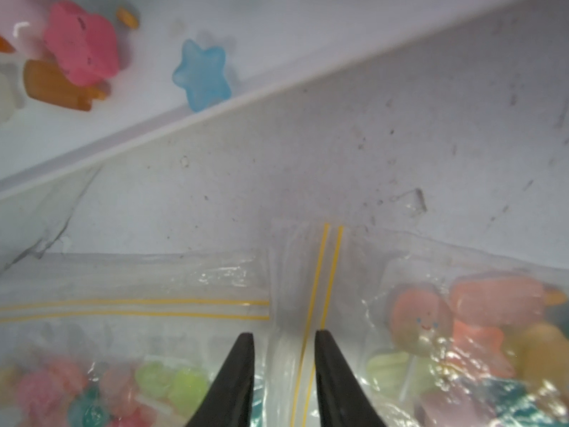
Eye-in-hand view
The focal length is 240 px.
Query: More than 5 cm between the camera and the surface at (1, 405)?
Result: Yes.
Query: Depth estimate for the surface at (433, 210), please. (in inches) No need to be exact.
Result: It's roughly 3 in from the lens.
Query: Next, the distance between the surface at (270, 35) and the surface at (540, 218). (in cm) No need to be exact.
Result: Roughly 11 cm.
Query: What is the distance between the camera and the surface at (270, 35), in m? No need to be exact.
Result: Approximately 0.08 m.
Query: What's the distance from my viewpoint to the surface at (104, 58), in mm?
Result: I'd estimate 80 mm.
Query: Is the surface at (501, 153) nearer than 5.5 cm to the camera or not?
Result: No.
